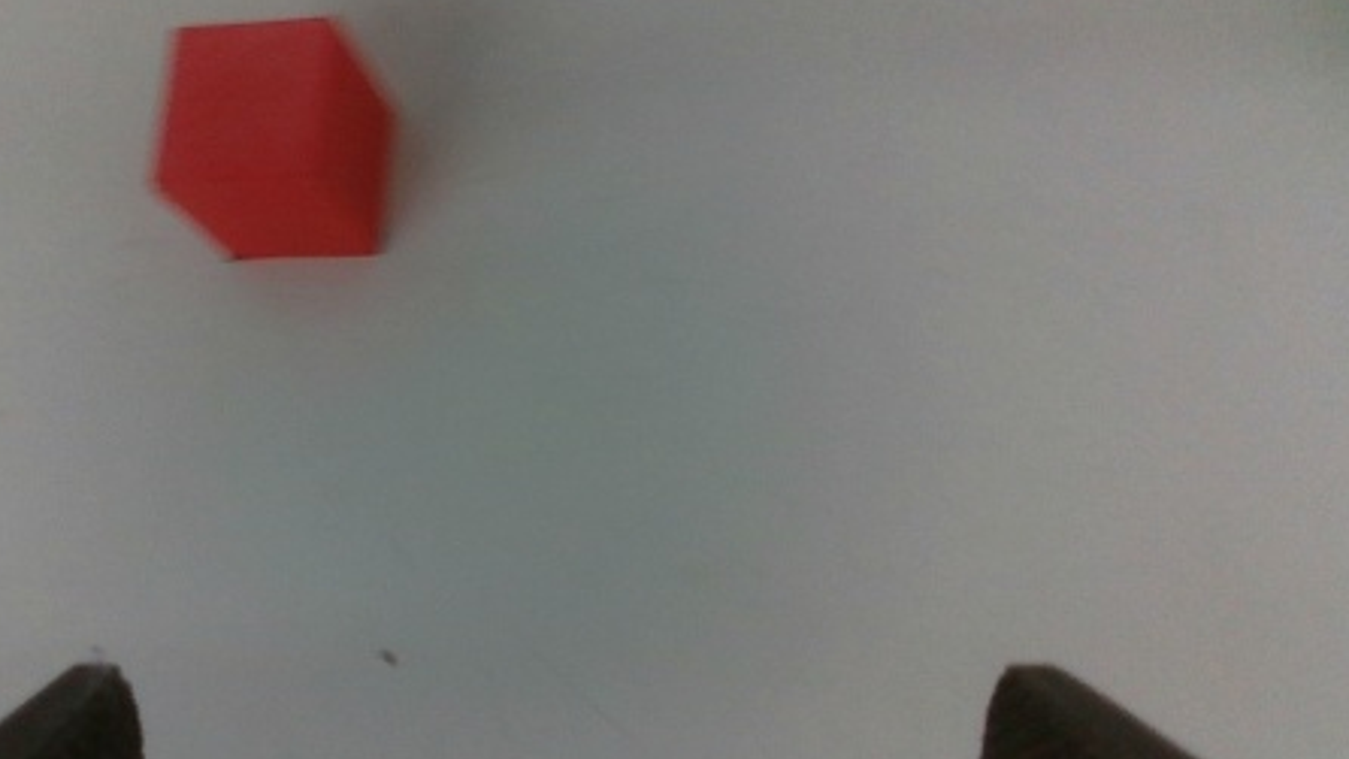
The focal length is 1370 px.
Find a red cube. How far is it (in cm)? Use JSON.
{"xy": [273, 161], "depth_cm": 36.3}
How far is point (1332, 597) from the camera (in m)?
0.32
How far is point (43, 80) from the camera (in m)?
0.46
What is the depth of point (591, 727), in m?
0.35
